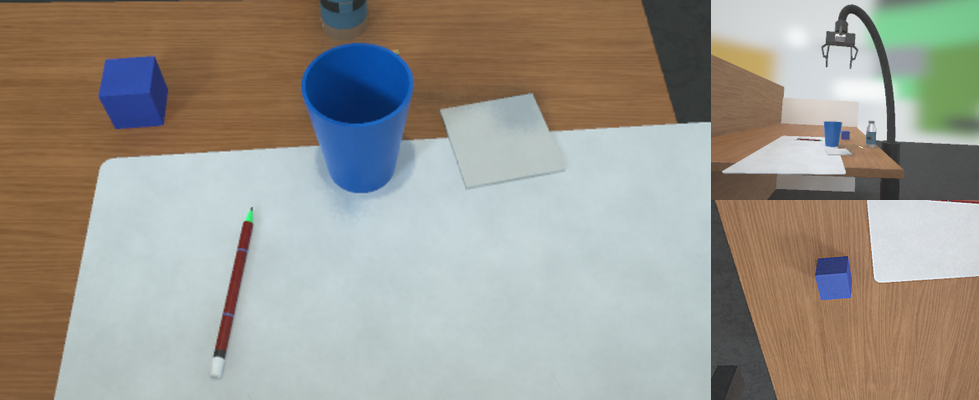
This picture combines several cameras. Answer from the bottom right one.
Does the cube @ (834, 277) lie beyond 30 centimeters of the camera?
Yes.
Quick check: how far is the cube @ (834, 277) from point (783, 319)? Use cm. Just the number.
16.5
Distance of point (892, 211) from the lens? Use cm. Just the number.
47.2
